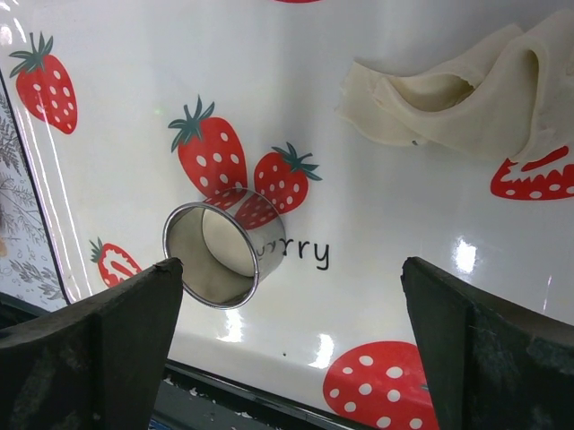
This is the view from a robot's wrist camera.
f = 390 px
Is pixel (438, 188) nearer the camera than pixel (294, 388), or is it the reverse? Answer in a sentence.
Pixel (438, 188) is nearer.

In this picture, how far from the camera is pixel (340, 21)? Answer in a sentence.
I'd say 168 mm.

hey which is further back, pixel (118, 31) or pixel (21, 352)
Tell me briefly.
Pixel (118, 31).

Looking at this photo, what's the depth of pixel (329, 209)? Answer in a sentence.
The depth is 199 mm.

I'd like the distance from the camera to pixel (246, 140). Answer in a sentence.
That's 209 mm.

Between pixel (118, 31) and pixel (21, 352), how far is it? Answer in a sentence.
That's roughly 212 mm.

